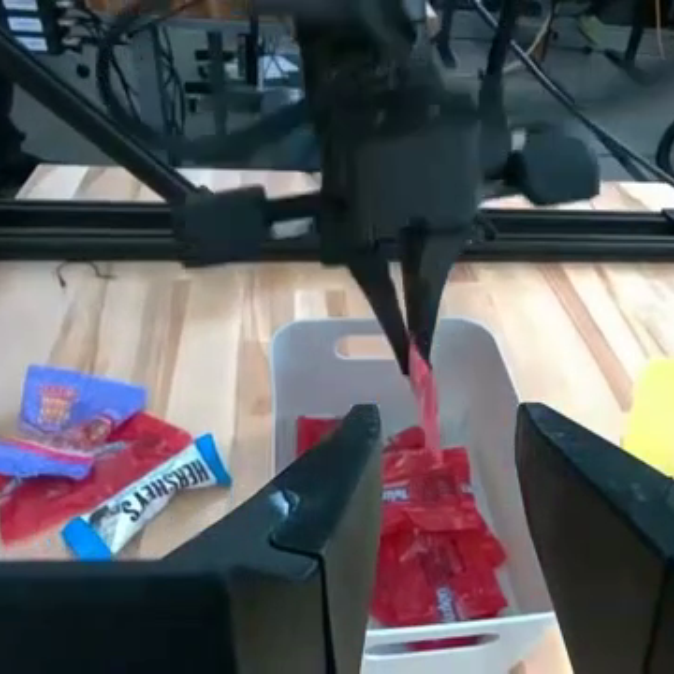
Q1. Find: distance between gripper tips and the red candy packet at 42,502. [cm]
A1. 32.9 centimeters.

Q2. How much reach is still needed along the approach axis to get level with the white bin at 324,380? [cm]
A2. 26.7 centimeters.

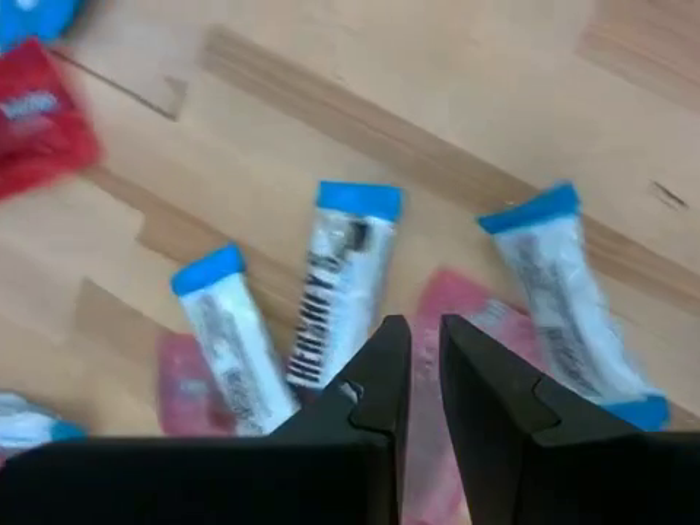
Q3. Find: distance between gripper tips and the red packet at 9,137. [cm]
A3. 21.9 centimeters.

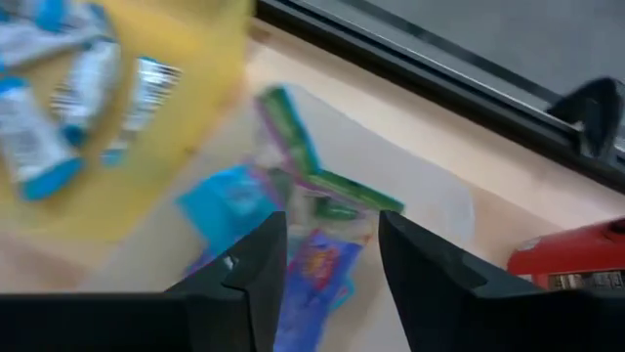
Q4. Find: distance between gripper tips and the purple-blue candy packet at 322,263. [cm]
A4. 6.8 centimeters.

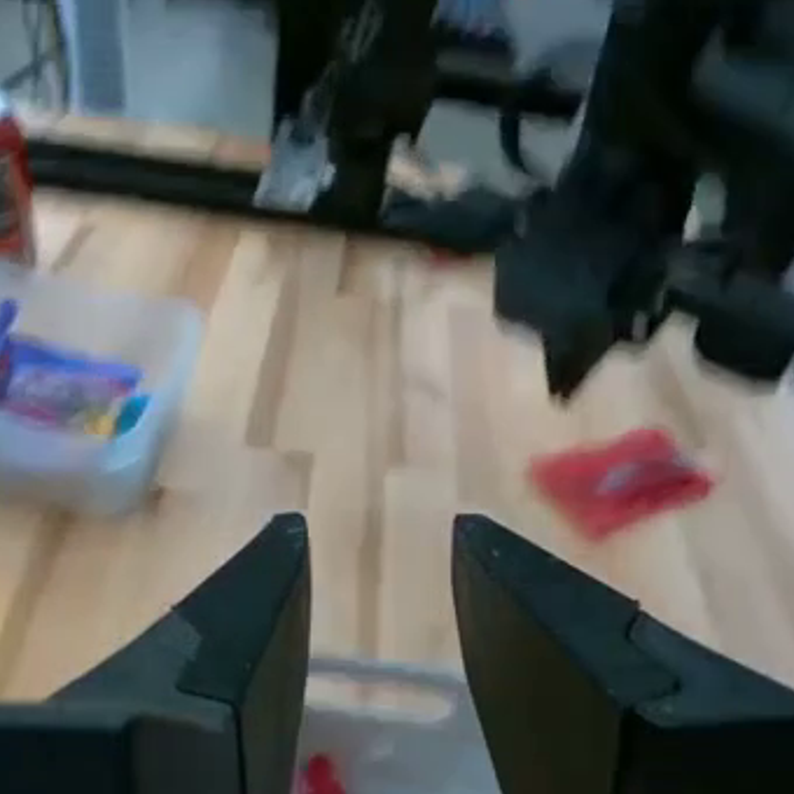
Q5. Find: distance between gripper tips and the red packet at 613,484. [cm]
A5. 39.5 centimeters.

